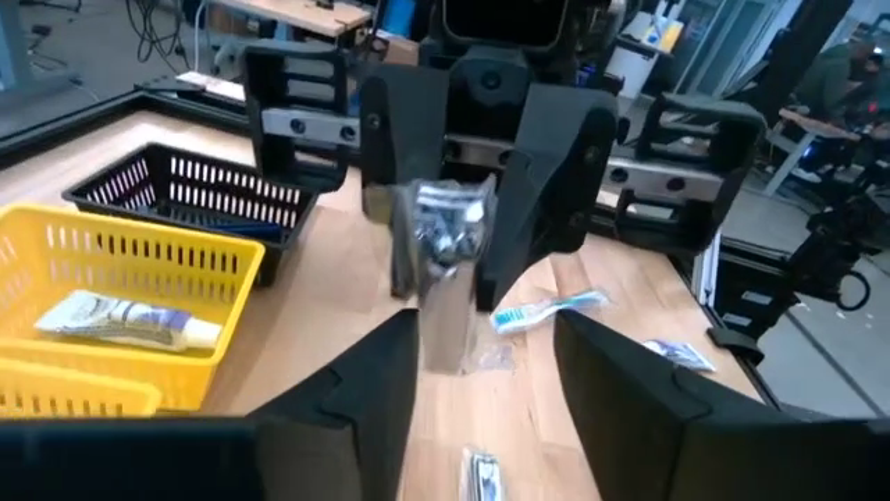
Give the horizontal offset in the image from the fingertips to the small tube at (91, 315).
23.3 cm left
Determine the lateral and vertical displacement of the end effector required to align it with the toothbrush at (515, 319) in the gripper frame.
4.9 cm right, 13.9 cm down
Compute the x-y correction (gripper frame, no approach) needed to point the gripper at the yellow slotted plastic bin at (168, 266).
20.6 cm left, 5.9 cm down
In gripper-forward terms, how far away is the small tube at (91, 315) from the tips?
15.0 cm
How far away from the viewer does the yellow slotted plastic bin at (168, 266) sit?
31.3 cm
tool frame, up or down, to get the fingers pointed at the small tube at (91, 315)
down
